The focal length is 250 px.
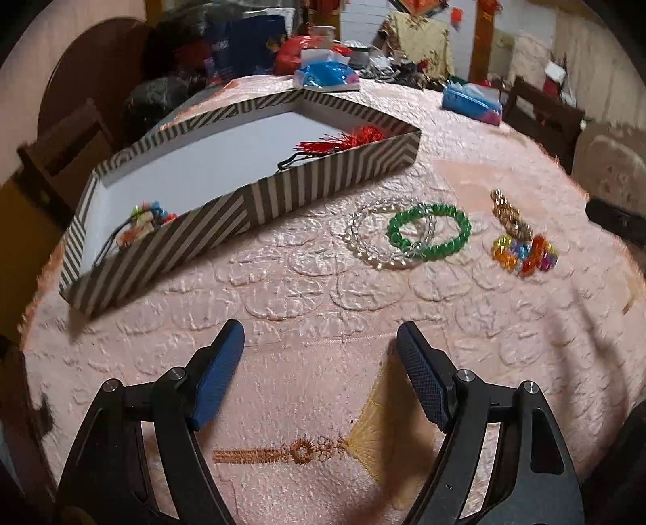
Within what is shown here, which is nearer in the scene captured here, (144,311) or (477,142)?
(144,311)

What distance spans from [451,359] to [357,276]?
0.071 meters

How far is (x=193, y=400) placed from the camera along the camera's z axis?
6.2 centimetres

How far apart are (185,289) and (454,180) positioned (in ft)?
0.818

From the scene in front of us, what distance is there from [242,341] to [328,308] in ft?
0.158

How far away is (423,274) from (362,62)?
826 millimetres

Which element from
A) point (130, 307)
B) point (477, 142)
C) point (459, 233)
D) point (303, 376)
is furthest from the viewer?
point (477, 142)

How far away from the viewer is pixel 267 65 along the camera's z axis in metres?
0.647

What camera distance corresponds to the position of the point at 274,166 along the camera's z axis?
22.1cm

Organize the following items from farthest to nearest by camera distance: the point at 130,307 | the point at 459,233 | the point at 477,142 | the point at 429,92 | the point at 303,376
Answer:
the point at 429,92, the point at 477,142, the point at 459,233, the point at 130,307, the point at 303,376

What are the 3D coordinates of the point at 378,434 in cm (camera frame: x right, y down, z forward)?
(2.6, 7.5, 8.9)

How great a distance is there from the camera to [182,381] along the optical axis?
0.068 m

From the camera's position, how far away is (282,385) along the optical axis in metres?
0.105

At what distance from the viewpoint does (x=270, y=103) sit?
1.007 feet

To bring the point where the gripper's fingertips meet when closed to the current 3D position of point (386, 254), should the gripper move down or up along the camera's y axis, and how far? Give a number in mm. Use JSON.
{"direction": "up", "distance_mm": 41}

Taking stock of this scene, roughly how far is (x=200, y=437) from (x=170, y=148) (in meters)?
0.325

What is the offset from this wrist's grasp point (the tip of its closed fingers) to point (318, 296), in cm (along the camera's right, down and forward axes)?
(0.0, -1.7, 0.5)

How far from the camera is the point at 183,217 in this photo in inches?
4.98

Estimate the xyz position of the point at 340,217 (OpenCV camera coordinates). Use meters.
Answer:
(0.015, -0.034, 0.176)

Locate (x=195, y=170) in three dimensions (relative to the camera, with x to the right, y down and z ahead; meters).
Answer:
(-0.132, -0.100, 0.229)

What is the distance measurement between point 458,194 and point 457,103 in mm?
353

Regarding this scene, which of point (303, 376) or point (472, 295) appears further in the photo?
point (472, 295)

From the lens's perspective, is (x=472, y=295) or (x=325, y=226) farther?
(x=325, y=226)

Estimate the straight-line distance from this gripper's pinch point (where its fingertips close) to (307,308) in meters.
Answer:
0.013

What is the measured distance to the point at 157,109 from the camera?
1.829 ft

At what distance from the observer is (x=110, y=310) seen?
0.126 metres

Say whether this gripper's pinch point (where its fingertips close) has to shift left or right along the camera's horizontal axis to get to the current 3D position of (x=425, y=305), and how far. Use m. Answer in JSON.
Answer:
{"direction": "right", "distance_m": 0.060}
